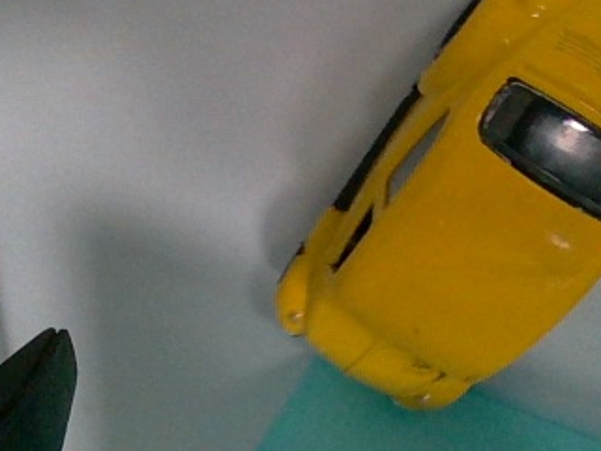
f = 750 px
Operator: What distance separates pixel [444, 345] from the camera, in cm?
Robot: Approximately 14.6 cm
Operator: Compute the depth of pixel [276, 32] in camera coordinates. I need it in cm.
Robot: Approximately 16.4 cm
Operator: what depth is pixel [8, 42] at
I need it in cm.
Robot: Approximately 19.5 cm
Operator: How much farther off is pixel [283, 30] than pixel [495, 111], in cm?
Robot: Approximately 4.1 cm
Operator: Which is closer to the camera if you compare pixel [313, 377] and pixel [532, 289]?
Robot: Pixel [532, 289]
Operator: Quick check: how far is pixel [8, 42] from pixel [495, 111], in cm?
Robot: Approximately 13.5 cm
